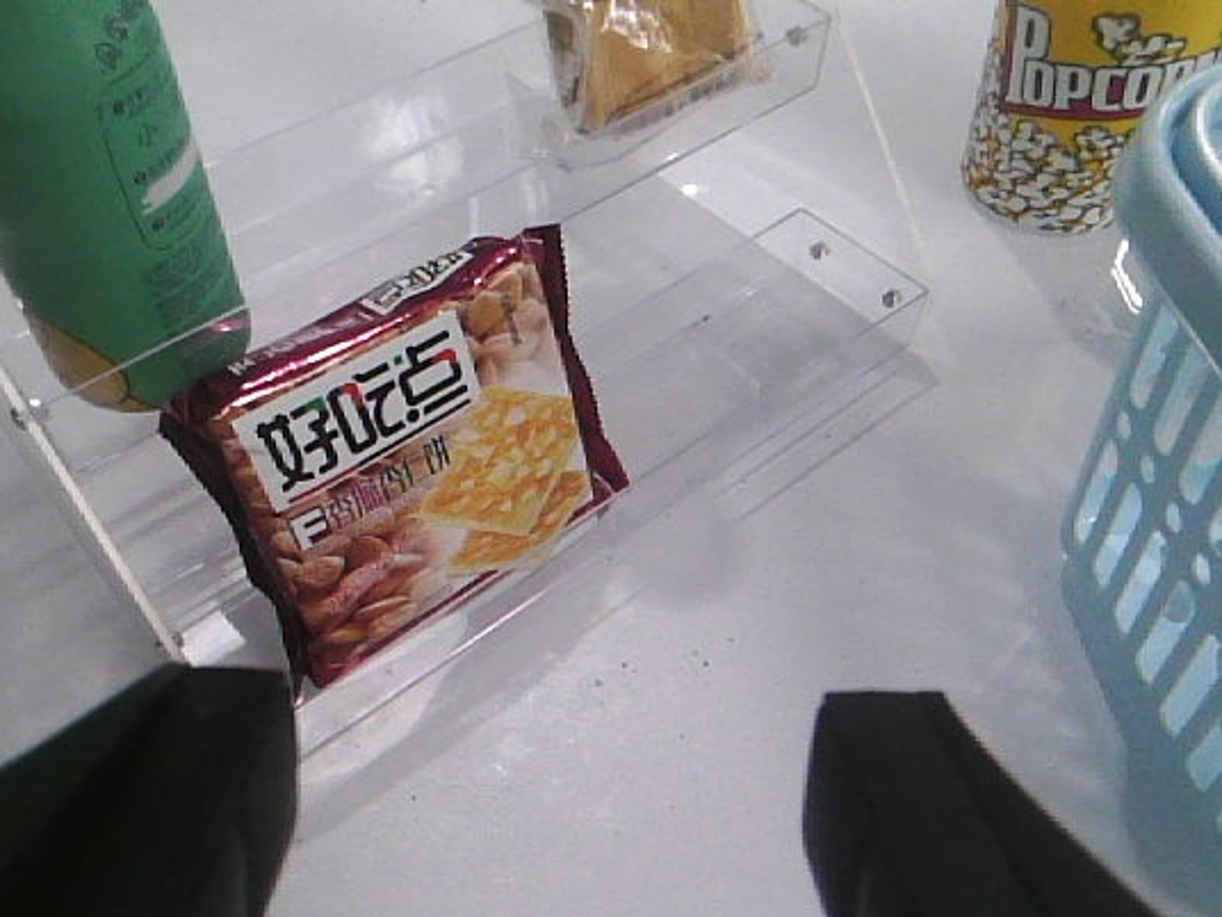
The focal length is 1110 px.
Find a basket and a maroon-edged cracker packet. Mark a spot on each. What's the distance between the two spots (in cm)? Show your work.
Basket: at (1184, 512), depth ~ 33.7 cm
Maroon-edged cracker packet: at (402, 450), depth ~ 36.8 cm
Gap in the image plane ~ 24.0 cm
Depth gap = 36.8 - 33.7 = 3.1 cm
Straight-line distance = sqrt(gap in the image plane**2 + depth gap**2) = sqrt(24.0**2 + 3.1**2) = 24.2 cm
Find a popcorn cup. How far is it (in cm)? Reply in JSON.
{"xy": [1077, 69], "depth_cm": 49.6}
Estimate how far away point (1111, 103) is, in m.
0.501
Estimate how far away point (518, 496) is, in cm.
40.6
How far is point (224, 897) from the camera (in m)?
0.087
